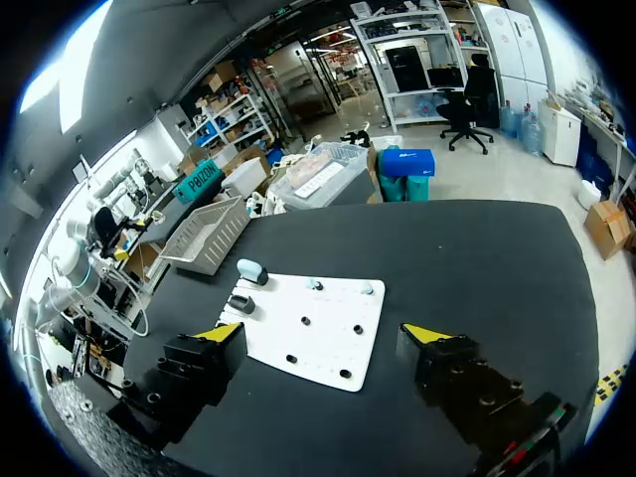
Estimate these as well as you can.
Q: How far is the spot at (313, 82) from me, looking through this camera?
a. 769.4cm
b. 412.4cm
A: b
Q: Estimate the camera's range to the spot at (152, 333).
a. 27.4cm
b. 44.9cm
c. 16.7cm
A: b
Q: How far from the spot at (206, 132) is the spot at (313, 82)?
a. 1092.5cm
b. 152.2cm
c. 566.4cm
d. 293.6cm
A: d
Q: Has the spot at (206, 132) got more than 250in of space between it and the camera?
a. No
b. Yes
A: a
